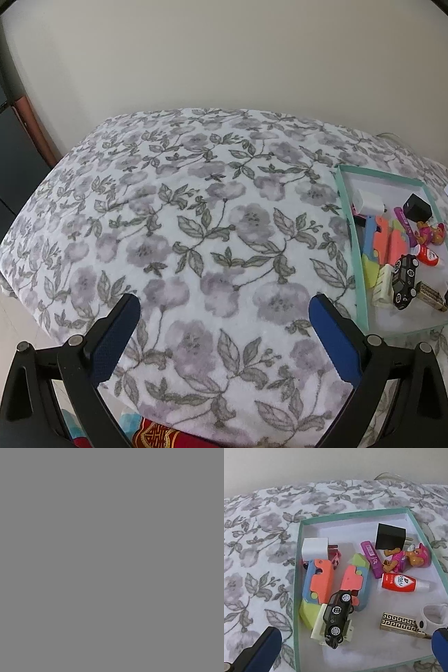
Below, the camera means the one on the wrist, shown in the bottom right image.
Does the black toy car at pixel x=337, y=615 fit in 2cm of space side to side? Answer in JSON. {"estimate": false}
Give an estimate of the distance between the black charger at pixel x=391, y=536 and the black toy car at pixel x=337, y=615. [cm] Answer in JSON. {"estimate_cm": 17.1}
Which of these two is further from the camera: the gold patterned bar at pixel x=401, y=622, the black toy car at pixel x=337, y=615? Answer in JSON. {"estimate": "gold patterned bar"}
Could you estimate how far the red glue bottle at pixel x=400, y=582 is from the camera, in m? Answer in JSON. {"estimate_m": 0.273}
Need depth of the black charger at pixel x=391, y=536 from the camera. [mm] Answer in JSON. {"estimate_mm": 309}
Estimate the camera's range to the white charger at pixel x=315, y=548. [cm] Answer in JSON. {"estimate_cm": 28.6}
